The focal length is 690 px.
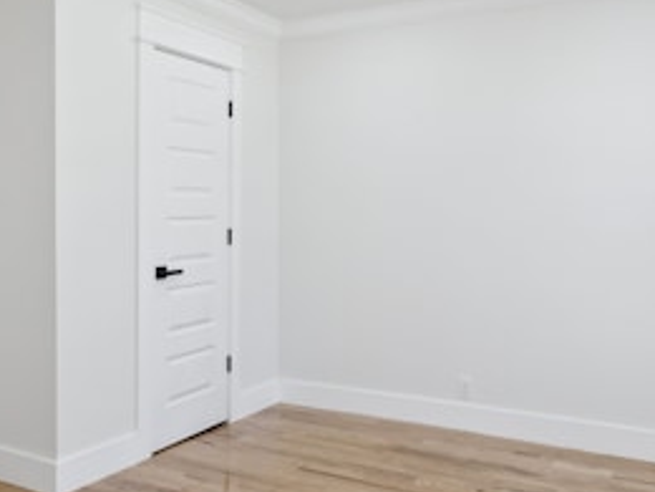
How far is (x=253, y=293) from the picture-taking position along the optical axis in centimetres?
473

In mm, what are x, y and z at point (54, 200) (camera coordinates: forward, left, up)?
(3312, 1294, 221)

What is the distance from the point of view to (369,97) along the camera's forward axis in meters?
4.57

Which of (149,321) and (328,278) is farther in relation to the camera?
(328,278)

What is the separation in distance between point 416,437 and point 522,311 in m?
0.99

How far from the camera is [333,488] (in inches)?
136

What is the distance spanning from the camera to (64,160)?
3.34 metres

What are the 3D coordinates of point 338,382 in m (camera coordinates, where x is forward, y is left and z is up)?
(4.77, -0.08, -0.92)

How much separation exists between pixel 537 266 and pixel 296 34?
7.53 ft

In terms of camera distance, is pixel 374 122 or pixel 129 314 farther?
pixel 374 122

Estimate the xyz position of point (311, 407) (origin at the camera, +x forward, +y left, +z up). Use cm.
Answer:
(484, 11, -111)

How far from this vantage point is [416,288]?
4.45m

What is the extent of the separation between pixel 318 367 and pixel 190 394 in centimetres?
101

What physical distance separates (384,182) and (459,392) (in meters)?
1.41

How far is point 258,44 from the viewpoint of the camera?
15.5ft

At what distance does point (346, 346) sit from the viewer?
473 centimetres

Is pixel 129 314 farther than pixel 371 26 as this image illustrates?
No

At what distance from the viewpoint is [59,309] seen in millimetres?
3333

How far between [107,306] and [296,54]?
2.28m

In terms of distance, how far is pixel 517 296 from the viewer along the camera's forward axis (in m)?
4.13

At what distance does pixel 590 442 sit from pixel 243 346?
2212 mm
